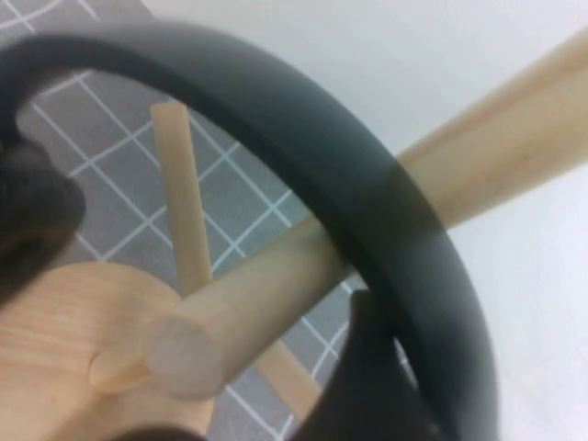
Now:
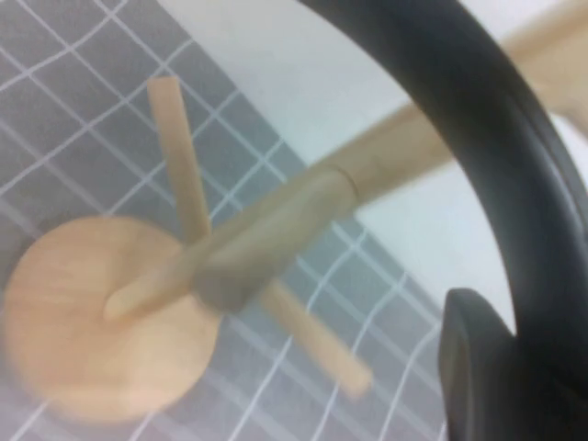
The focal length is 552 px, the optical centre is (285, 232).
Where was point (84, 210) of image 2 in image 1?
[77, 253]
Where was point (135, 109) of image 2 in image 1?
[141, 146]
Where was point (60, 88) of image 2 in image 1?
[63, 120]
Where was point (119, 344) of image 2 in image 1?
[105, 410]
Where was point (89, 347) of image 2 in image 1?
[70, 413]
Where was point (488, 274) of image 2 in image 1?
[506, 345]
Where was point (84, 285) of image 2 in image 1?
[70, 340]
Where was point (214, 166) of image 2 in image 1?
[221, 212]
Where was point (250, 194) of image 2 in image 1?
[257, 243]
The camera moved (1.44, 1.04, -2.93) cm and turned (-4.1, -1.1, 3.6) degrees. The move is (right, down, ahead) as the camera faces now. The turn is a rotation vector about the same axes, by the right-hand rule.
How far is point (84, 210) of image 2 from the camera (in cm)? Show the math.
In image 1: (77, 253)
Lens distortion: small
Without the rotation = (77, 253) rotated by (4.1, 1.1, -3.6) degrees = (90, 226)
Parallax in y = 226 − 210 = 16 px
Pixels from centre = 226 − 232 = -6 px
Depth = (focal length × move down − pixels from centre × move ahead) ÷ parallax = (552 × 1.04 − (-6) × (-2.93)) ÷ 16 = (574.08 − 17.58) ÷ 16 = 556.5 ÷ 16 = 34.8 cm
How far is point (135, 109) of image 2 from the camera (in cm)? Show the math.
In image 1: (141, 146)
Lens distortion: small
Without the rotation = (141, 146) rotated by (4.1, 1.1, -3.6) degrees = (144, 115)
Parallax in x = 144 − 135 = 9 px, too small to triangulate
Depth ≈ 39.8 cm
